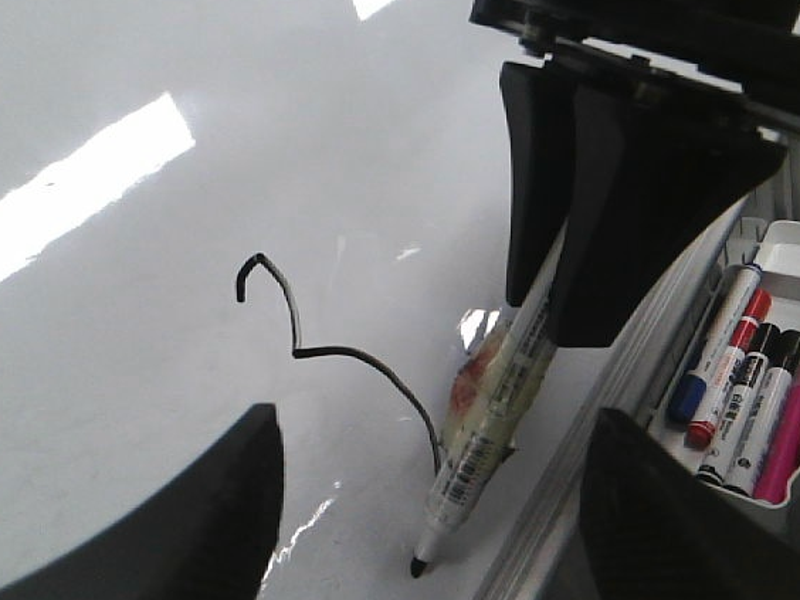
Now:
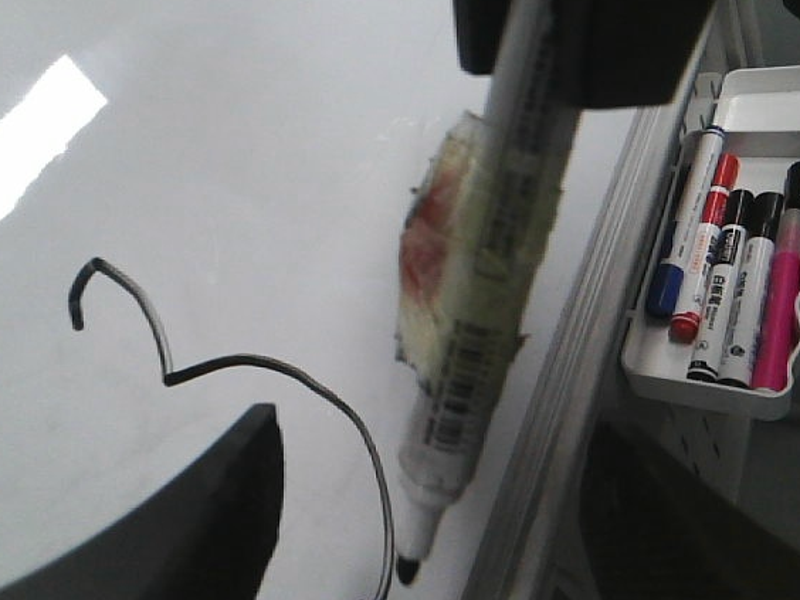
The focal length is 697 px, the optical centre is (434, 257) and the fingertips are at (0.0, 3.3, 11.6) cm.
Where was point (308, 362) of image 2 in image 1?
[396, 365]
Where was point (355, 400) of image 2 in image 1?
[425, 403]
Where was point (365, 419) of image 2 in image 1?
[432, 418]
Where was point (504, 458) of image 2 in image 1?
[533, 480]
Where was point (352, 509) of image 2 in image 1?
[412, 487]
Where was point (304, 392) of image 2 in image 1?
[390, 387]
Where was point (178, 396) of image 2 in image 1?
[301, 367]
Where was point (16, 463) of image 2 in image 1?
[182, 386]
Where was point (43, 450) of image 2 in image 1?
[202, 382]
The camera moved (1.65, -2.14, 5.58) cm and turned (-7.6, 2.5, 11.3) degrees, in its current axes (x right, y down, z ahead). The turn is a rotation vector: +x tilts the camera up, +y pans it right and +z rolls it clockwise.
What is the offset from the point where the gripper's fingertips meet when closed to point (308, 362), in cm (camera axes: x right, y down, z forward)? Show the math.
Match in image 1: (396, 365)
Lens distortion: small
Without the rotation = (396, 365) rotated by (7.6, -2.5, -11.3) degrees = (379, 281)
Parallax in y = 281 - 362 = -81 px
Pixels from centre = 281 - 257 = 24 px
Depth = (focal length * move down - pixels from centre * move ahead) / parallax = (697 * (-2.14) - 24 * 5.58) / (-81) = (-1491.58 - 133.92) / (-81) = -1625.5 / (-81) = 20.1 cm
Right of the camera = (x - centre x) * depth / focal length = (308 - 434) * 20.1 / 697 = -3.6 cm
Down from the camera = (y - centre y) * depth / focal length = (362 - 257) * 20.1 / 697 = 3.0 cm
Offset = (right, down, depth) - fingertips = (-3.6, 3.0, 20.1) - (0.0, 3.3, 11.6) = (-3.6, -0.3, 8.5) cm
Between the fingers? no
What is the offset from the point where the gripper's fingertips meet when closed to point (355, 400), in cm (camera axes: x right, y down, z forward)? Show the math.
Match in image 1: (425, 403)
Lens distortion: small
Without the rotation = (425, 403) rotated by (7.6, -2.5, -11.3) degrees = (414, 311)
Parallax in y = 311 - 400 = -89 px
Pixels from centre = 311 - 257 = 54 px
Depth = (focal length * move down - pixels from centre * move ahead) / parallax = (697 * (-2.14) - 54 * 5.58) / (-89) = (-1491.58 - 301.32) / (-89) = -1792.9 / (-89) = 20.1 cm
Right of the camera = (x - centre x) * depth / focal length = (355 - 434) * 20.1 / 697 = -2.3 cm
Down from the camera = (y - centre y) * depth / focal length = (400 - 257) * 20.1 / 697 = 4.1 cm
Offset = (right, down, depth) - fingertips = (-2.3, 4.1, 20.1) - (0.0, 3.3, 11.6) = (-2.3, 0.8, 8.5) cm
Between the fingers? no
